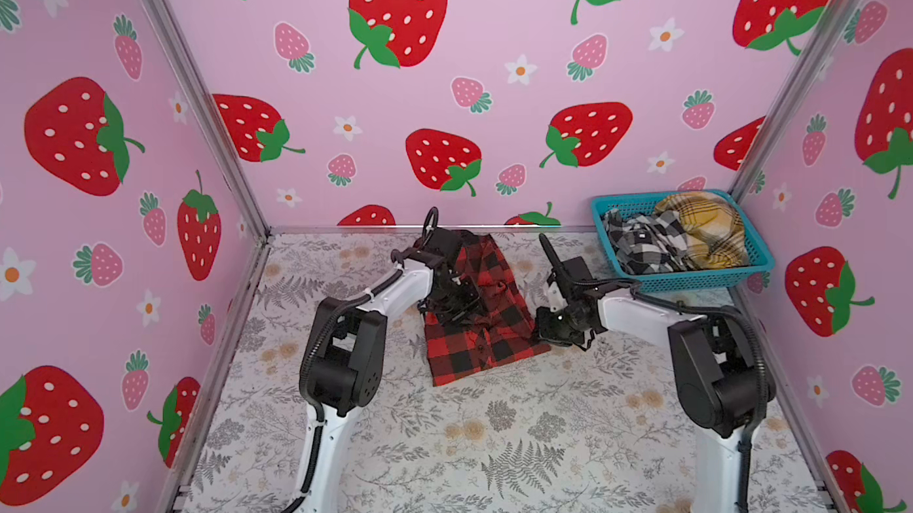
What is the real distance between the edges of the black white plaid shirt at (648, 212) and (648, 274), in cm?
18.0
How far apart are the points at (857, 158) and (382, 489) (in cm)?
100.2
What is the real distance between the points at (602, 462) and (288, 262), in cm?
83.1
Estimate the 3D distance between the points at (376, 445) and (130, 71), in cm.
76.7
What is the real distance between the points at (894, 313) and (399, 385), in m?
0.909
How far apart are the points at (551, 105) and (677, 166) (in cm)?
35.8
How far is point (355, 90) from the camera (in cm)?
96.8
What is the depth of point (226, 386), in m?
0.965
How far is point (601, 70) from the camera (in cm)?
95.1
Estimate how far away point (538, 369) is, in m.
0.987
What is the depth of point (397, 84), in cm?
96.5
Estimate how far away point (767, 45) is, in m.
0.914
